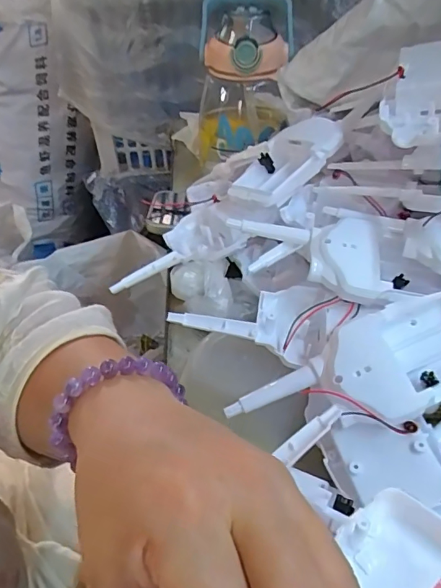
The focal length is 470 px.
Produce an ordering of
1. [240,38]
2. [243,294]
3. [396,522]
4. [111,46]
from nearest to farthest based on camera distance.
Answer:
[396,522]
[243,294]
[240,38]
[111,46]

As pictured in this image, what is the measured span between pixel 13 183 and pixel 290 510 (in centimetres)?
138.8

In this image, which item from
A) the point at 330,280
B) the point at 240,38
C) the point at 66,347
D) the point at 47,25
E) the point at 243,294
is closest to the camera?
the point at 66,347

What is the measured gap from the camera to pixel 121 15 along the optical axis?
36.75 inches

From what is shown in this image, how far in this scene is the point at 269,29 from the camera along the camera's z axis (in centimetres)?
50.5

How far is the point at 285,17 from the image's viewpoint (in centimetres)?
54.7

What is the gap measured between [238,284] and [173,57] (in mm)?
701

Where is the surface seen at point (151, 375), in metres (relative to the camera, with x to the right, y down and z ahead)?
(-0.033, 0.039, 0.224)

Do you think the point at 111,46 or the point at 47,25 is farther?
the point at 47,25

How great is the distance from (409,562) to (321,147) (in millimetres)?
287

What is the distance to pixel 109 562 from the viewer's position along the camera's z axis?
0.467 feet

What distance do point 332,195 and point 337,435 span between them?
0.172 m

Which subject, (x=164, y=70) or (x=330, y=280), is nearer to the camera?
(x=330, y=280)

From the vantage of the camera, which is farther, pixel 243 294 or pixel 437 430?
pixel 243 294

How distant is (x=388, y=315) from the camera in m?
0.289

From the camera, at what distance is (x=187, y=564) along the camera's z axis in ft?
0.406

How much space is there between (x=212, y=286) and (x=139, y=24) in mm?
782

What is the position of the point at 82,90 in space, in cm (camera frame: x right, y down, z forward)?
(-30.0, -44.2, 101.5)

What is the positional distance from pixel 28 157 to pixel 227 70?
0.969 m

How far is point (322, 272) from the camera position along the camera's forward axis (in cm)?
31.0

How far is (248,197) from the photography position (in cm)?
36.8

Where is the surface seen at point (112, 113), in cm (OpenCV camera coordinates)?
(-23.3, -39.0, 100.9)

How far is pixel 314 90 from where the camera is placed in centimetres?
43.1
